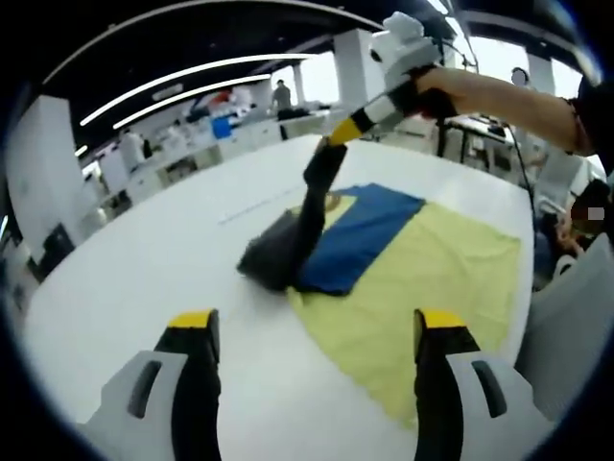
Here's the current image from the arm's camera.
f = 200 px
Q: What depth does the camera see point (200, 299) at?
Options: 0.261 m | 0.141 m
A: 0.261 m
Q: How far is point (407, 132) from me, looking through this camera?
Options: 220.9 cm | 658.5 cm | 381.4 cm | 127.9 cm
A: 381.4 cm
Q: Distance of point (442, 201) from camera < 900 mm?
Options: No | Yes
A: Yes
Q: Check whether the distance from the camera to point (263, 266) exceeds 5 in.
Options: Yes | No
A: Yes
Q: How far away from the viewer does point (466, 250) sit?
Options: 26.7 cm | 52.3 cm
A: 26.7 cm
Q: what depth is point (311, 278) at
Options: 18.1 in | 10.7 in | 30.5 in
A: 10.7 in
